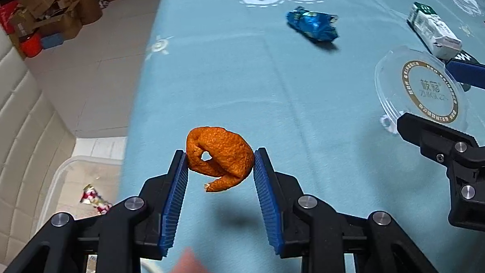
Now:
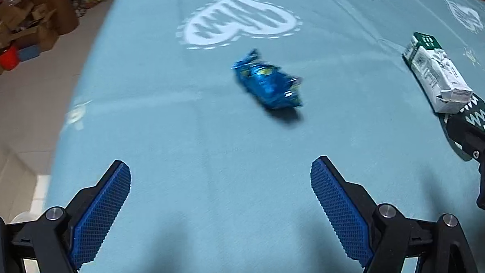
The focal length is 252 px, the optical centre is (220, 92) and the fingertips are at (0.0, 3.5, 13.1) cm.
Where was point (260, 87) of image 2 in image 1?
[308, 24]
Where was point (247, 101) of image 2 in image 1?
[298, 37]
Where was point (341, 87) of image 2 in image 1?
[362, 34]
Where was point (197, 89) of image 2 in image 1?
[259, 29]
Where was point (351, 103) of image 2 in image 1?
[370, 44]
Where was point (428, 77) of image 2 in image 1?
[426, 31]
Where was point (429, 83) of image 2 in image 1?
[427, 36]
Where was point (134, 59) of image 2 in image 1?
[203, 12]
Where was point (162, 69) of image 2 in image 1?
[229, 18]
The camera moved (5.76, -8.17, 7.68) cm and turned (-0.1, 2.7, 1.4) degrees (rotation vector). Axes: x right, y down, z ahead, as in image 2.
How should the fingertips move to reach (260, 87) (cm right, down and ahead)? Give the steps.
Match in image 1: (308, 24)
Lens distortion: too large to triangulate
Depth: about 21.7 cm
Right of the camera = (x - centre x) * depth / focal length = (260 - 220) * 21.7 / 252 = 3.4 cm
Down from the camera = (y - centre y) * depth / focal length = (87 - 92) * 21.7 / 252 = -0.4 cm
From the fingertips = (right, down, depth) - fingertips = (3.4, -0.4, 21.7) - (0.0, 3.5, 13.1) = (3.4, -3.9, 8.6) cm
Between the fingers? no
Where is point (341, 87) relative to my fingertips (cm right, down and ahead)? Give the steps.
Match in image 1: (362, 34)
Lens distortion: too large to triangulate
Depth: about 24.3 cm
Right of the camera: about 12.8 cm
Down from the camera: about -0.5 cm
From the fingertips = (right, down, depth) - fingertips = (12.8, -0.5, 24.3) - (0.0, 3.5, 13.1) = (12.8, -4.0, 11.2) cm
Between the fingers? no
